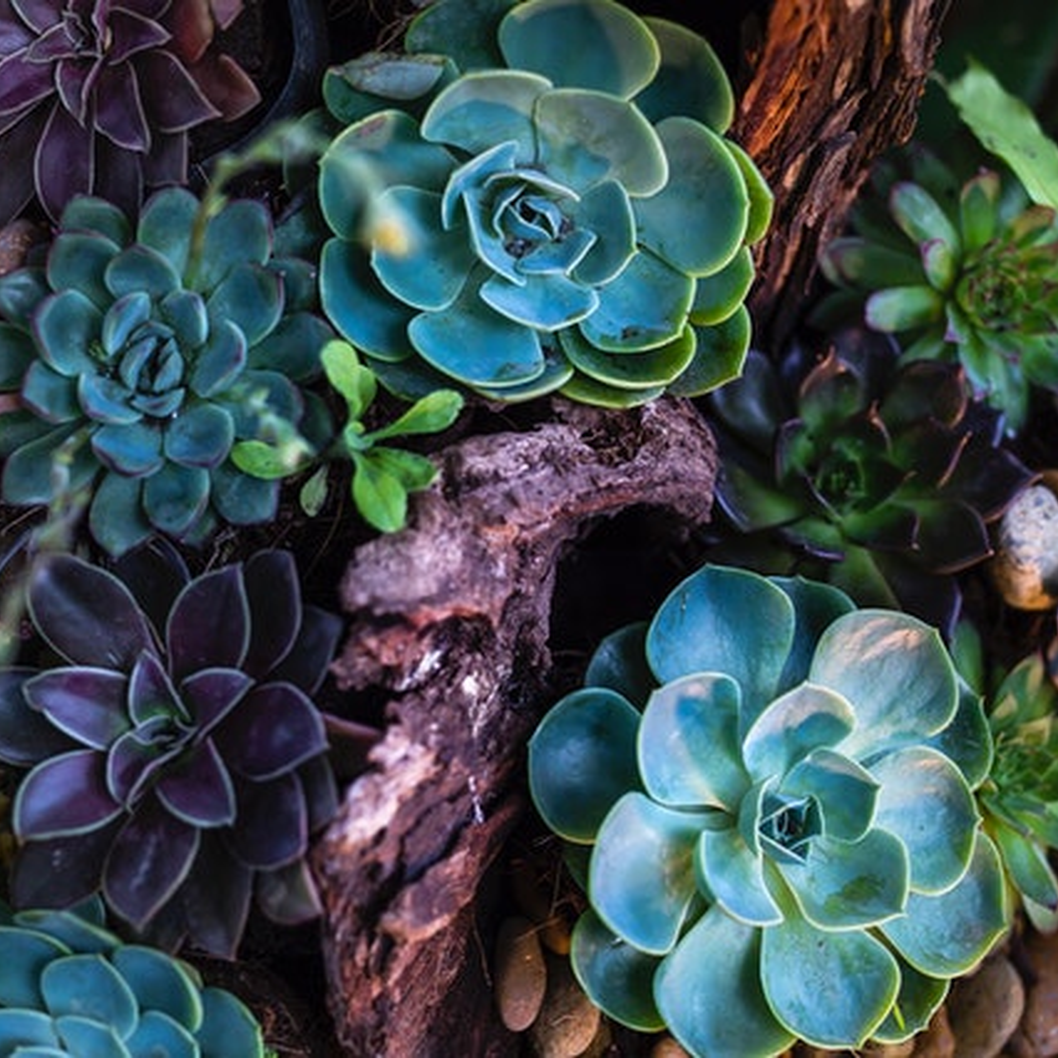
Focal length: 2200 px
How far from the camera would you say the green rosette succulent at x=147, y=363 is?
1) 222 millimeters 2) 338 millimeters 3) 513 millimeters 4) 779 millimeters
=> 3)
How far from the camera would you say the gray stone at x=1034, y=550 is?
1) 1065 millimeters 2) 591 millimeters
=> 2)
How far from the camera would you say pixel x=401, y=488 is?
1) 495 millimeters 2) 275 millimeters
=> 1)
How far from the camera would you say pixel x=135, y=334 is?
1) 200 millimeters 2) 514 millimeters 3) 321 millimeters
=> 2)
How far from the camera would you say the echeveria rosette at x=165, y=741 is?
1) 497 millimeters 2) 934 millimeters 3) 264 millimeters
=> 1)
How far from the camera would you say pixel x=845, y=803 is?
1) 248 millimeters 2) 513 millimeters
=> 2)
